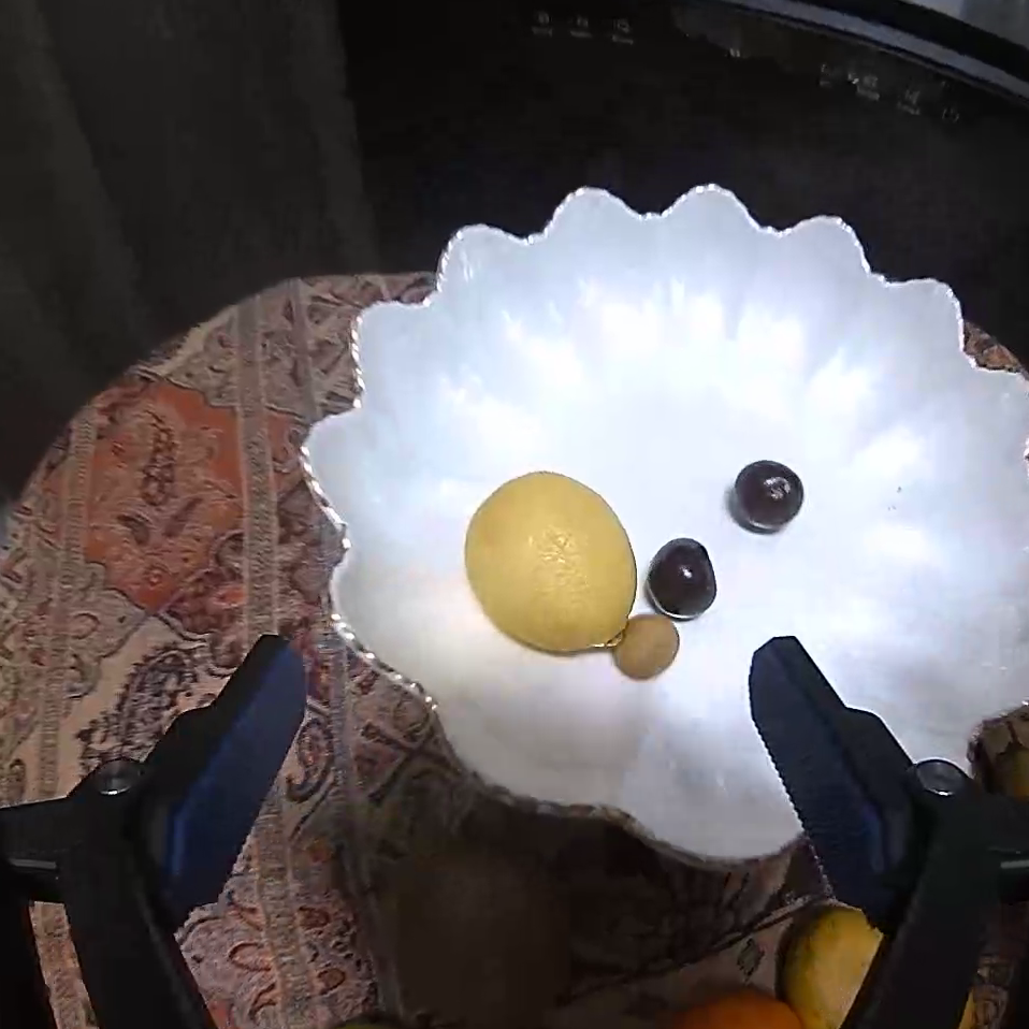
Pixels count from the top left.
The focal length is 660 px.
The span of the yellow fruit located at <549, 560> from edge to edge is 2.1 in.
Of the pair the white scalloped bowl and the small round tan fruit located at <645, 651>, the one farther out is the white scalloped bowl.
